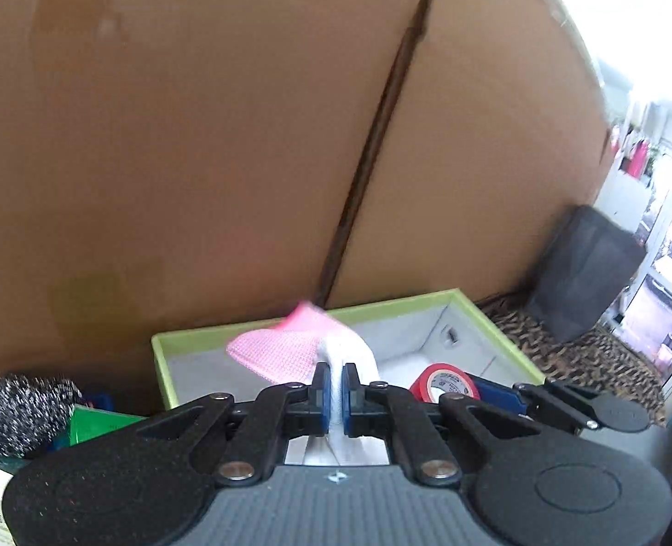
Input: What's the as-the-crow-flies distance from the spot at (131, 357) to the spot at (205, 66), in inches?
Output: 8.3 inches
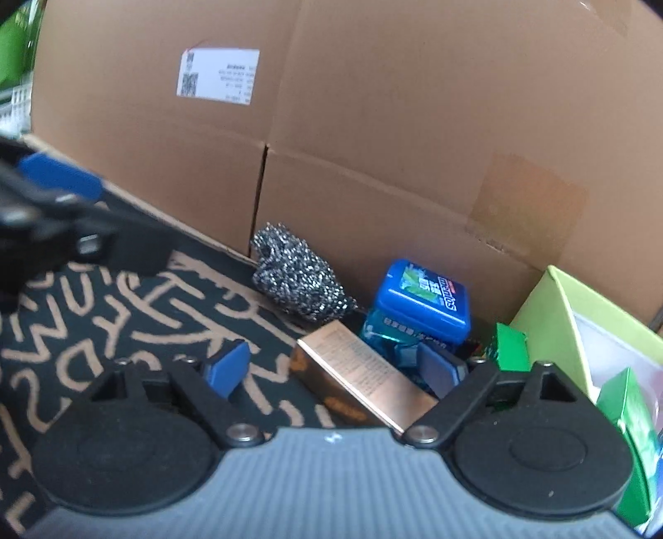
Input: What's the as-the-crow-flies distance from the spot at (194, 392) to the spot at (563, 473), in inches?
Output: 3.6 inches
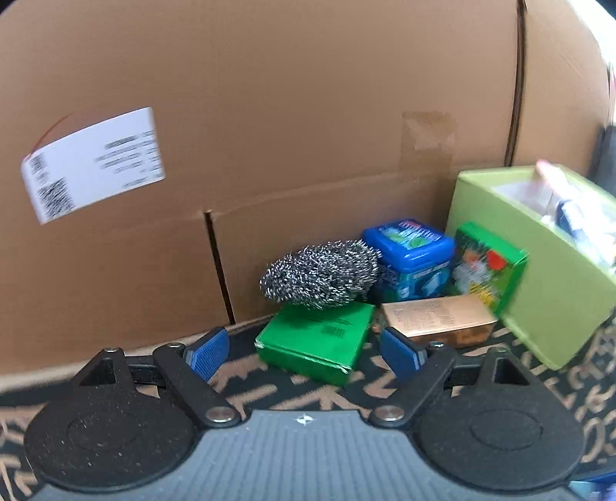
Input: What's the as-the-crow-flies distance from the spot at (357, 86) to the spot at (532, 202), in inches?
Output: 9.2 inches
